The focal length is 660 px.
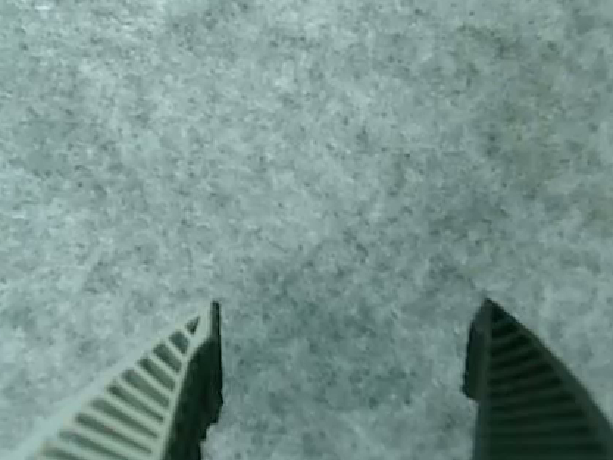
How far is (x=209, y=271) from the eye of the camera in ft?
0.476

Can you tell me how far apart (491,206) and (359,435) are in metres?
0.060

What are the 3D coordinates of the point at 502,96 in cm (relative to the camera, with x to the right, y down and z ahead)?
(4.5, -3.1, 15.5)

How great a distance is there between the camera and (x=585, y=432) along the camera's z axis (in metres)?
0.092

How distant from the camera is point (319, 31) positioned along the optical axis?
14.8cm

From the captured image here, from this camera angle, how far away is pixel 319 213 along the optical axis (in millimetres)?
149

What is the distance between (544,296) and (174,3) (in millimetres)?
107

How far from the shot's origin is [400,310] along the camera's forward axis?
15.2 centimetres

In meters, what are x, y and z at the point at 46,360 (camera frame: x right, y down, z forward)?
(-0.055, 0.028, 0.140)

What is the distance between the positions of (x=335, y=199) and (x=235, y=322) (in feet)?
0.116

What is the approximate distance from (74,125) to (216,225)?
0.122 feet

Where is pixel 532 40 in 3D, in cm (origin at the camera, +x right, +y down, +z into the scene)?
(5.3, -4.4, 15.6)

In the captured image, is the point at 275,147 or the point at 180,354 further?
the point at 275,147

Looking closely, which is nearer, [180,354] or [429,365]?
[180,354]

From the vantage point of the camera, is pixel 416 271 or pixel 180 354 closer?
pixel 180 354

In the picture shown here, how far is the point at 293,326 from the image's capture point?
5.84 inches

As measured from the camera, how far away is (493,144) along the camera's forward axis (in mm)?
155

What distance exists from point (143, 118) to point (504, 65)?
3.30 inches

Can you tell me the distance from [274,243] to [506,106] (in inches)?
2.48

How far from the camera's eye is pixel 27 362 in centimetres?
13.9

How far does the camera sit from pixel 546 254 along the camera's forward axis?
0.158 m
